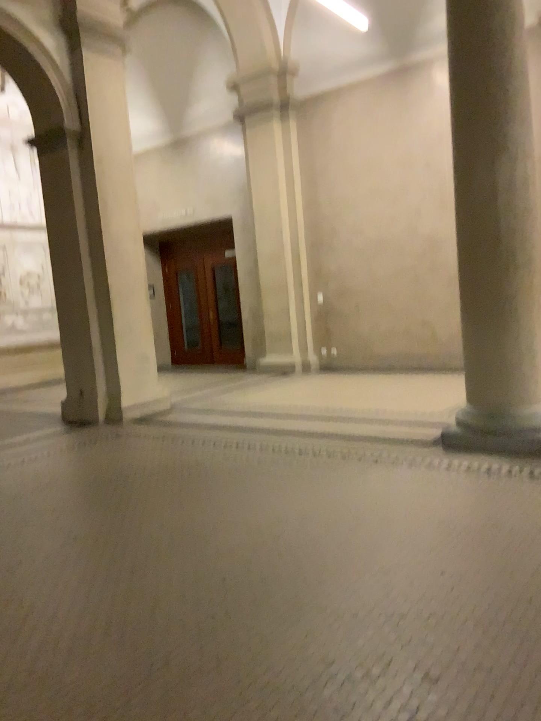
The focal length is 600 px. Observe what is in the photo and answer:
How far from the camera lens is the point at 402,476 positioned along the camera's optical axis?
371 cm

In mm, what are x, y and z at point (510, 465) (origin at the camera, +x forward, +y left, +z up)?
(3729, -1494, -696)

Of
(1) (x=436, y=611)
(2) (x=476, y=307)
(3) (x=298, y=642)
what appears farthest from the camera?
(2) (x=476, y=307)

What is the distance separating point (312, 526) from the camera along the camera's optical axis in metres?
2.98

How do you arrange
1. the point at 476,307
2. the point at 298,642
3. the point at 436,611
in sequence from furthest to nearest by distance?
1. the point at 476,307
2. the point at 436,611
3. the point at 298,642

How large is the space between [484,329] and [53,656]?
330 cm

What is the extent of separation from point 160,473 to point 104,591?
1719mm

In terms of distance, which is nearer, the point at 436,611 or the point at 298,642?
the point at 298,642

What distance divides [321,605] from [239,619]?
31 centimetres

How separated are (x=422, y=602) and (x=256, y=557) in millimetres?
788

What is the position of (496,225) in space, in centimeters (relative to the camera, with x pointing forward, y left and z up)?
(405, -153, 86)

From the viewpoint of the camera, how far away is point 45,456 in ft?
16.2

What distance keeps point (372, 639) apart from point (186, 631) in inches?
25.5

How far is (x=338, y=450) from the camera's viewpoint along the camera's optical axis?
14.6 feet

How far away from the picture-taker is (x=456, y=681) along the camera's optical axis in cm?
172

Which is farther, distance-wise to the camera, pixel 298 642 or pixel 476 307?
pixel 476 307

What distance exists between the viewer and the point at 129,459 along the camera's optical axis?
15.2 ft

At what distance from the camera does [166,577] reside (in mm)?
2555

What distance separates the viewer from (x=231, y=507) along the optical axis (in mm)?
3369

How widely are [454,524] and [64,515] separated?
7.10ft

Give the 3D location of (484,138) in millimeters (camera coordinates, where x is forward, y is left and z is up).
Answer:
(4031, -1445, 1440)

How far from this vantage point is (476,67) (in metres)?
4.01
